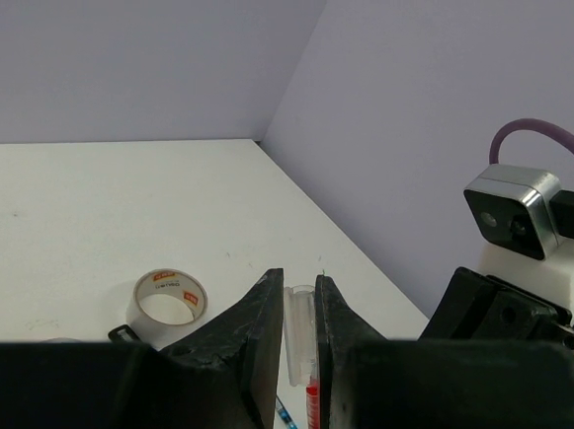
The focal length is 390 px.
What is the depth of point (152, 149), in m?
0.711
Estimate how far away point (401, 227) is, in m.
0.780
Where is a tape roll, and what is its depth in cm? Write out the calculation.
Location: (161, 285)
Endpoints: (131, 327), (199, 283)
Apparent size = √((199 - 131)² + (327 - 283)²) = 81 px
True size ≈ 9.1 cm
Distance = focal length · true size / apparent size = 390 · 9.1 / 81 = 43.8 cm
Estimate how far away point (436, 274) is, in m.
0.758
